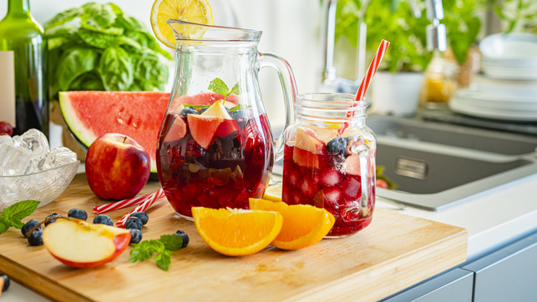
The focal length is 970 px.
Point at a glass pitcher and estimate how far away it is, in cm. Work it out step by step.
Position in the image: (219, 119)
Edge pixels: (210, 206), (227, 27)
Span in pixels = √((227 − 210)² + (206 − 27)²) = 180 px
Real span ≈ 20.5 cm
Depth = focal length × real span ÷ span in pixels = 970 × 20.5 ÷ 180 = 110.5 cm
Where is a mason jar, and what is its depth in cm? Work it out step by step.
Position in the image: (331, 159)
Edge pixels: (318, 93), (345, 234)
Span in pixels = √((345 − 318)² + (234 − 93)²) = 144 px
Real span ≈ 16.1 cm
Depth = focal length × real span ÷ span in pixels = 970 × 16.1 ÷ 144 = 108.5 cm
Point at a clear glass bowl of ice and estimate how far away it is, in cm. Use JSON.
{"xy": [10, 171], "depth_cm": 113.5}
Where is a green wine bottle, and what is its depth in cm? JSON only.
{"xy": [18, 59], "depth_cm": 134.1}
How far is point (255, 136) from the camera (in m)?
1.114
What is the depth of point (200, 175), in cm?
109.8
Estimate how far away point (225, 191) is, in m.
1.107
